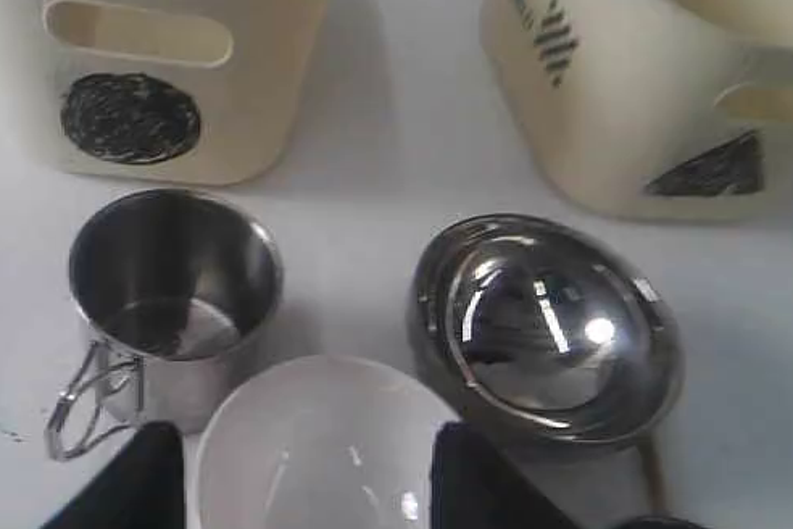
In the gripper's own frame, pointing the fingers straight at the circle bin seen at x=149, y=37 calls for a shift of 3.4 inches to the left and 1.4 inches up.
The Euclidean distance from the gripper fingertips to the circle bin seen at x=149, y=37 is 14.7 inches.
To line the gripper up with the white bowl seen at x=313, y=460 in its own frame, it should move 0.2 inches to the right and 5.0 inches down.
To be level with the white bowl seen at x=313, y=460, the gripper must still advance 7.5 inches.
